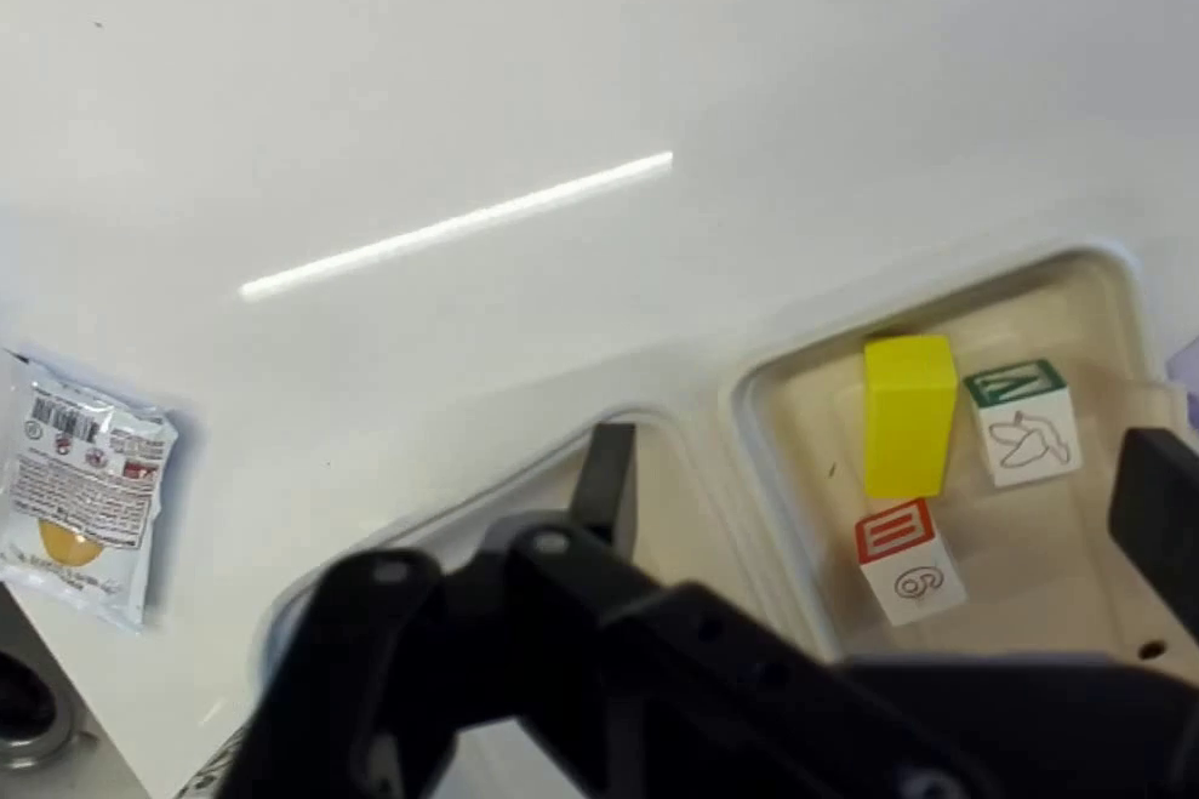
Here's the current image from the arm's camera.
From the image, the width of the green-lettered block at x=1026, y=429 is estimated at 0.031 m.
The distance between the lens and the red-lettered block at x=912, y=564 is 0.324 m.
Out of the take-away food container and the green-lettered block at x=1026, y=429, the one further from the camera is the take-away food container.
